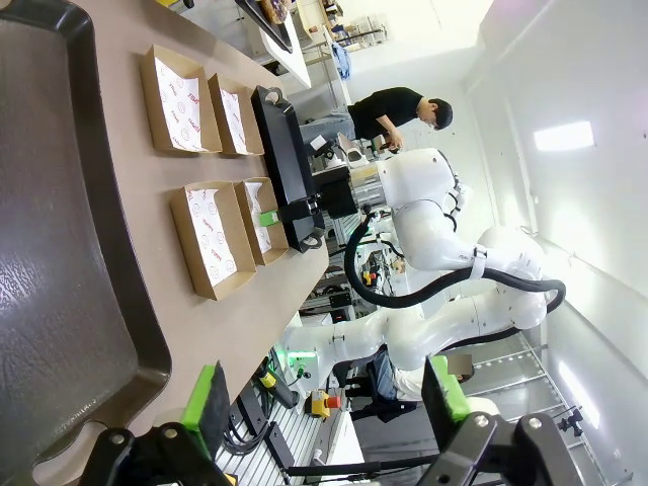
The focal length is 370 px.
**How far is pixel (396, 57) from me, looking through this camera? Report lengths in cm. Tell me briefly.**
Along the camera's viewing axis, pixel (396, 57) is 424.2 cm out.

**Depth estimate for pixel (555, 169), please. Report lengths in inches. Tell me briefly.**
The camera sees pixel (555, 169) at a depth of 114.0 in.

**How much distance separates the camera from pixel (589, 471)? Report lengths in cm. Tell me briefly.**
Relative to the camera, pixel (589, 471) sits at a depth of 237.4 cm.

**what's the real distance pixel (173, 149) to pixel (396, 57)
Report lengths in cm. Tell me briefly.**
A string stretched from pixel (173, 149) to pixel (396, 57) would measure 462.1 cm.

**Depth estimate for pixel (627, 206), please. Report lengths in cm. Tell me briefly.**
Pixel (627, 206) has a depth from the camera of 194.7 cm.

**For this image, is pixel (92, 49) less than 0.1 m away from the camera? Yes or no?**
No

